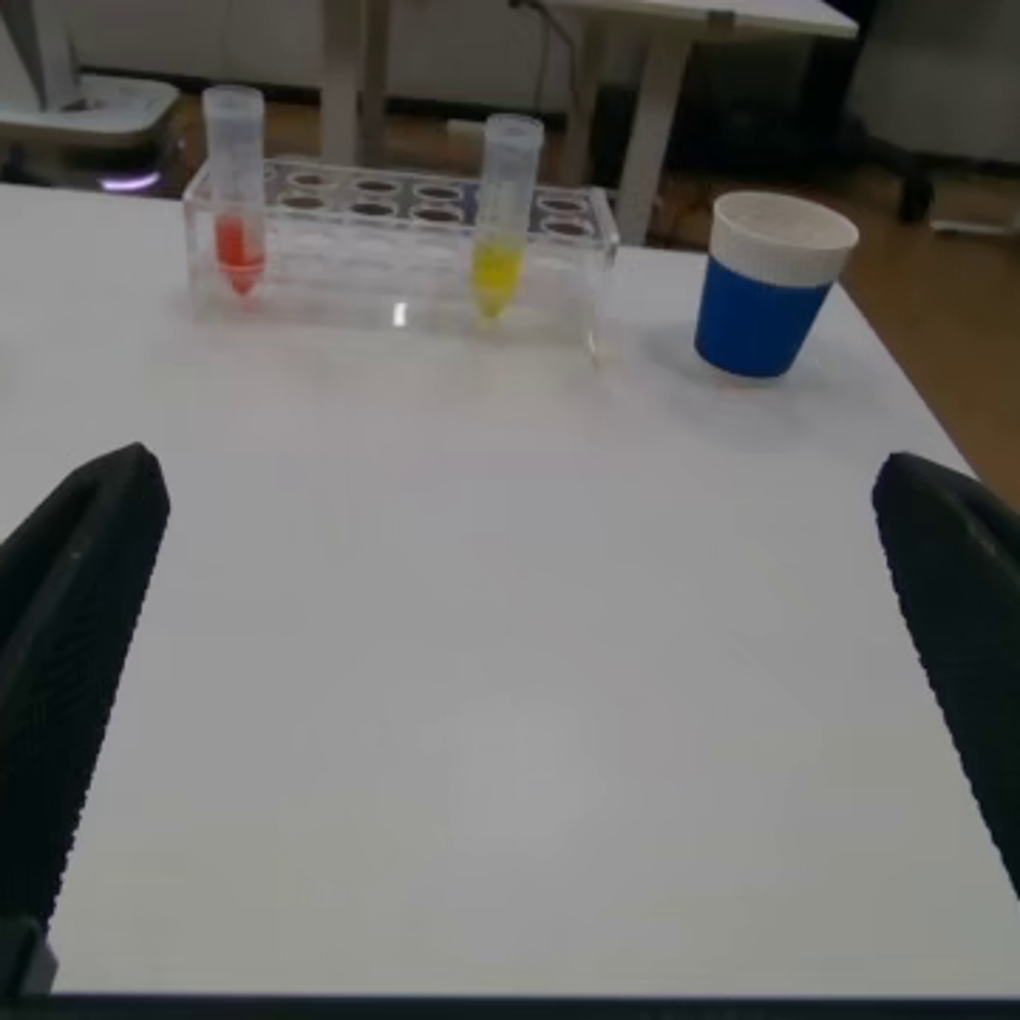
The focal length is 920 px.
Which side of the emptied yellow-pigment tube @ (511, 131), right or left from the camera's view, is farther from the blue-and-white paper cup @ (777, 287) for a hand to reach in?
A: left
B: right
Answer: A
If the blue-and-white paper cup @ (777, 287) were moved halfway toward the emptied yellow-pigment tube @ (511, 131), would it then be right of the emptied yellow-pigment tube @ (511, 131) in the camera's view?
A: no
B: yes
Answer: B
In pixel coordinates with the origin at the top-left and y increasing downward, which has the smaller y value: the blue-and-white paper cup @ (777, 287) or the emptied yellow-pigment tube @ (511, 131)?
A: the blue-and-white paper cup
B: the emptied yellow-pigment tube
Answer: B
